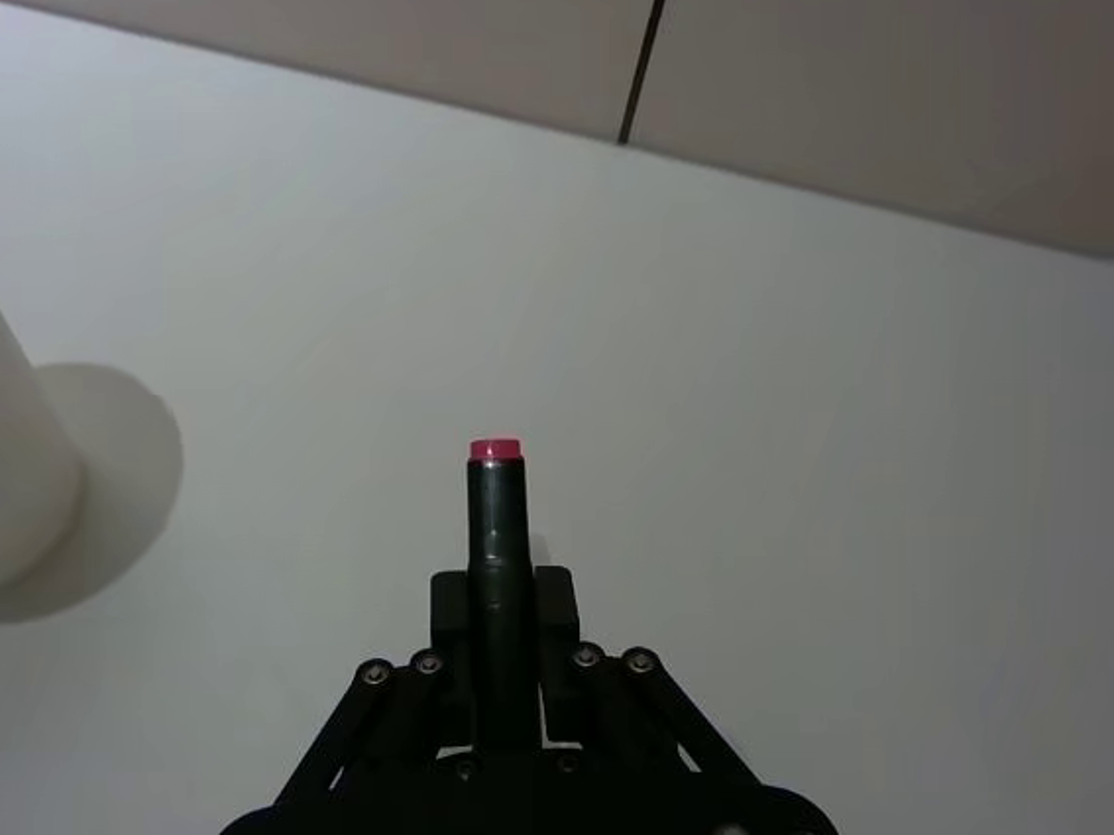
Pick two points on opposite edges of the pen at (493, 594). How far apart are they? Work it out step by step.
Actual span ≈ 1.3 cm
Edge pixels: (469, 596), (532, 593)
Span in pixels = √((532 − 469)² + (596 − 593)²) = 63 px
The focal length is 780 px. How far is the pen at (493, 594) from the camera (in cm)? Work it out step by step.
Distance = focal length × actual span / span in pixels = 780 × 1.3 / 63 = 16.1 cm
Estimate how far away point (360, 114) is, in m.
0.372
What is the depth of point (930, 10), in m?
0.286
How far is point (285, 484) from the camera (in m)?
0.273
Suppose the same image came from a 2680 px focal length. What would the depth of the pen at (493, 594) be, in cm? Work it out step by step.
Distance = focal length × actual span / span in pixels = 2680 × 1.3 / 63 = 55.3 cm
